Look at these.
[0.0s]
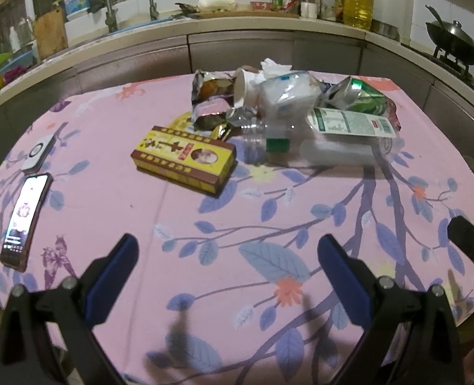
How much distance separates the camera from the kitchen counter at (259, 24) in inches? 21.1
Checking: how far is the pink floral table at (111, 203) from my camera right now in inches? 9.2
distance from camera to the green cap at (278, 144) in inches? 9.3
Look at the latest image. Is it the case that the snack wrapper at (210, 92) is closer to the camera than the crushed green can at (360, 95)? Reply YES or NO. NO
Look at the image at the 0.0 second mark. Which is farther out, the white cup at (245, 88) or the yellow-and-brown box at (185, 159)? white cup
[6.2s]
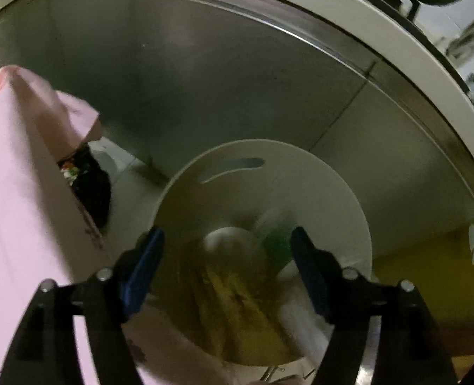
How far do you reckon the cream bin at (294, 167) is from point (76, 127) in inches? 13.3
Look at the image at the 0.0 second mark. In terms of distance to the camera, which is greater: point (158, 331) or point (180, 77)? point (180, 77)
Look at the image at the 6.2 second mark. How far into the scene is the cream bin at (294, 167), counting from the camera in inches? 9.1
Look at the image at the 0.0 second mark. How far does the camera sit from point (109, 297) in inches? 2.9
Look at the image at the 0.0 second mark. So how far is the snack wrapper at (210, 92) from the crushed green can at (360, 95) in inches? 8.5
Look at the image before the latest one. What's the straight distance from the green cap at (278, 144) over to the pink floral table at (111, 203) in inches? 8.3
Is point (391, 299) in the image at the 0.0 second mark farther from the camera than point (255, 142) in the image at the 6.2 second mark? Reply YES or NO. NO
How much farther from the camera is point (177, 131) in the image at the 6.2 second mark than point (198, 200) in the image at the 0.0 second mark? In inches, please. 8.7
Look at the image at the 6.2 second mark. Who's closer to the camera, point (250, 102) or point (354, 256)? point (354, 256)
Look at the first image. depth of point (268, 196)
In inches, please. 9.2
